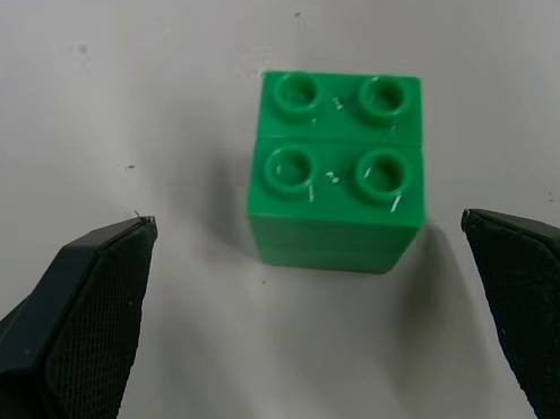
**Find the distance between the surface at (429, 253) and the camera. Report lengths in inches. Digits only.**
4.3

**Depth to the surface at (119, 255), please. Report lengths in inches. Digits only.**
3.1

**For this image, determine the depth of the surface at (437, 398). Report lengths in inches. Digits only.**
3.8

**I'd like the distance from the camera to the surface at (318, 295). Report lengths in inches. Digits only.**
4.2

**From where this photo was taken, how far away is the surface at (339, 288)? Report lengths in inches. Digits only.**
4.2

**Compute the depth of the surface at (88, 259) in camera coordinates. Report lengths in inches. Digits only.**
2.7

**The surface at (214, 206) closer than 3 in to the lens? Return a boolean.**
False

